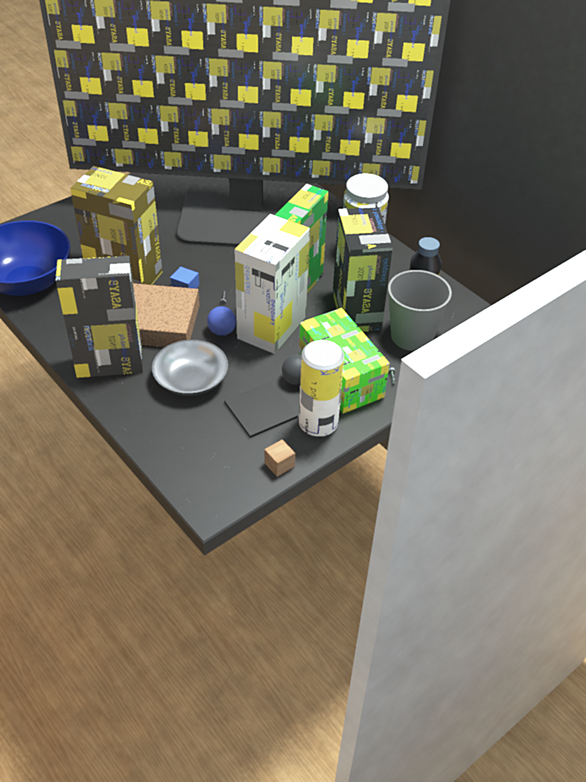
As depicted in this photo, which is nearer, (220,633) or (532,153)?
(532,153)

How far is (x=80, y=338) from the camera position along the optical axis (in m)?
1.196

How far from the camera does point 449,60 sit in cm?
132.0

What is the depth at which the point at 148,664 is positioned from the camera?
63.55 inches

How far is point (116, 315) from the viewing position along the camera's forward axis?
117.5 cm

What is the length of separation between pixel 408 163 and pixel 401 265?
16.2 cm

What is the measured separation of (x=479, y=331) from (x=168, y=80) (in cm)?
95.0

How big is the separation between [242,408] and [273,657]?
0.630m

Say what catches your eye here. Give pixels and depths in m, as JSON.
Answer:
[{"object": "box", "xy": [100, 315], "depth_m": 1.171}]

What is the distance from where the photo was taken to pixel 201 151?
4.691 feet

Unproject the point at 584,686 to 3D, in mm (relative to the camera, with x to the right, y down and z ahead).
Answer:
(530, 536, 1605)

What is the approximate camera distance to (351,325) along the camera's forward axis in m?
1.237

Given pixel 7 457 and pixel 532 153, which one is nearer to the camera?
pixel 532 153

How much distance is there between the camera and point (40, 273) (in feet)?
4.588

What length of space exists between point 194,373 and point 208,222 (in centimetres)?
35.2

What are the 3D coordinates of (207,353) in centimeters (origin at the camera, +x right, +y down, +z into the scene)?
(-12.2, -5.3, 126.8)

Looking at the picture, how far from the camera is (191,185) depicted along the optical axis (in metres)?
1.568
